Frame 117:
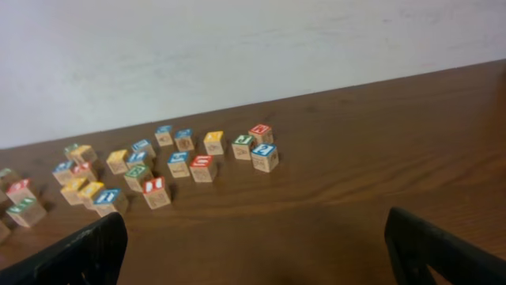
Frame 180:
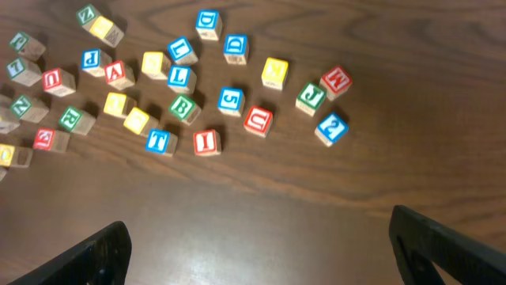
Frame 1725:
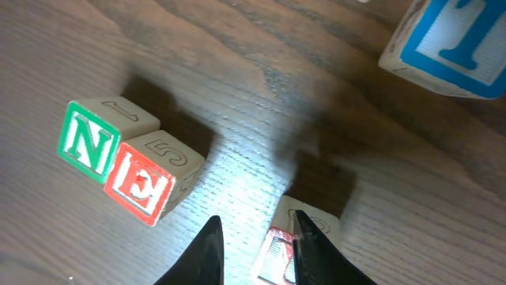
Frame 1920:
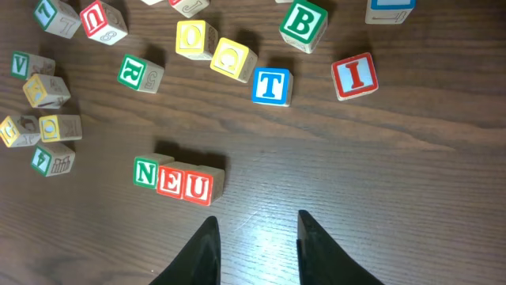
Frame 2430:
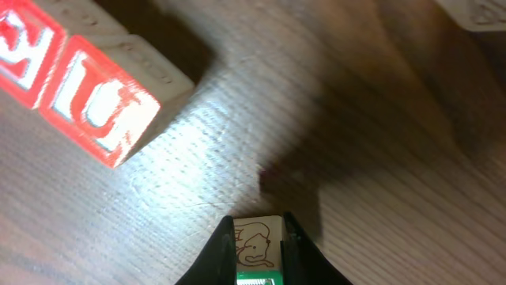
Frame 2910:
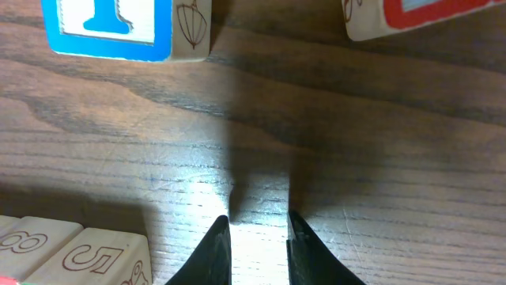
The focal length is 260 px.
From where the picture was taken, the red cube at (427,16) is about 4.8 centimeters away.
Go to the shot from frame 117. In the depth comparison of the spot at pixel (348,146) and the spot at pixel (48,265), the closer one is the spot at pixel (48,265).
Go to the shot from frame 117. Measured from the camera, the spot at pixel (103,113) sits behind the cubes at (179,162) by 22.7 centimeters.
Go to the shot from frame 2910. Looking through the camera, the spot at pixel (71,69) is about 9.2 centimeters away.
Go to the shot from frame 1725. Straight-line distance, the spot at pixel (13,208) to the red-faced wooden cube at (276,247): 20.1 centimeters.
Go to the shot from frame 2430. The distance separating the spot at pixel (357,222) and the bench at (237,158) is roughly 6.0 centimeters.
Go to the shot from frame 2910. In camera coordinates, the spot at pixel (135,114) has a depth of 9.4 centimeters.
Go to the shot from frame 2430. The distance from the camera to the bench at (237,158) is 10.9 centimeters.
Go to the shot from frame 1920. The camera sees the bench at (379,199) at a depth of 22.8 centimeters.
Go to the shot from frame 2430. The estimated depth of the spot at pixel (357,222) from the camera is 11.2 centimeters.
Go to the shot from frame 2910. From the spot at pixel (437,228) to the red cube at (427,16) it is 8.0 centimeters.
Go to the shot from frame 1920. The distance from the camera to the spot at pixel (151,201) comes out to 30.0 centimeters.
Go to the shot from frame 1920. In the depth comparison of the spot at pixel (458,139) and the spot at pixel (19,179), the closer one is the spot at pixel (458,139).
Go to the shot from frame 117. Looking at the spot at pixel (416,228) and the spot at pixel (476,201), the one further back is the spot at pixel (476,201).
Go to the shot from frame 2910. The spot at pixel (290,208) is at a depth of 9.8 centimeters.
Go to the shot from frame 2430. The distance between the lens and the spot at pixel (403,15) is 8.1 centimeters.
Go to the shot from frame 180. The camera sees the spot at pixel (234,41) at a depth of 36.2 centimeters.
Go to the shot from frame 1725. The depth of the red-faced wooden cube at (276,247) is 10.4 centimeters.
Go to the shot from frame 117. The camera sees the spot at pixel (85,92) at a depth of 60.1 centimeters.
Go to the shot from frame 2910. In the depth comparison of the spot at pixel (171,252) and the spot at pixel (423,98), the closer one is the spot at pixel (423,98).
